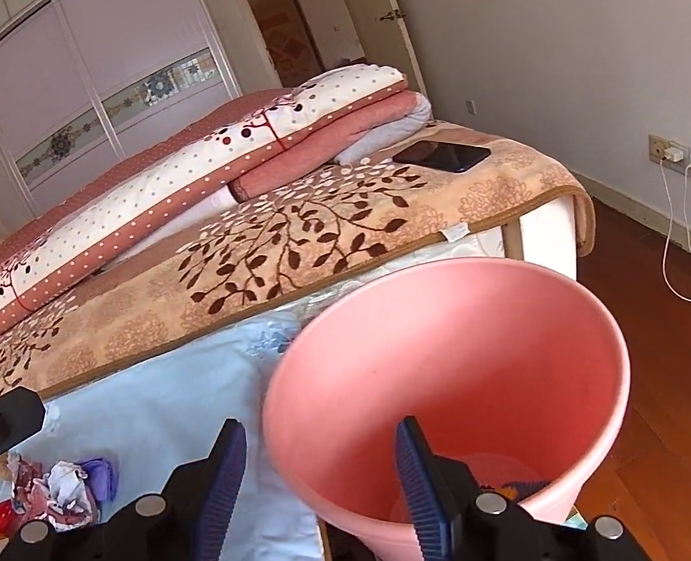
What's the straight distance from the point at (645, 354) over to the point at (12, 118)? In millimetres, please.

3552mm.

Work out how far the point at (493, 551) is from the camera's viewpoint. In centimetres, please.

6.1cm.

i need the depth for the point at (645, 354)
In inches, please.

28.2in.

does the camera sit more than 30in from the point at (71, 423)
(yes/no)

No.

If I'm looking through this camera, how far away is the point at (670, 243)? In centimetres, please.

98.6cm.

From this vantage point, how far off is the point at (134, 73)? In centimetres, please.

214.5cm.

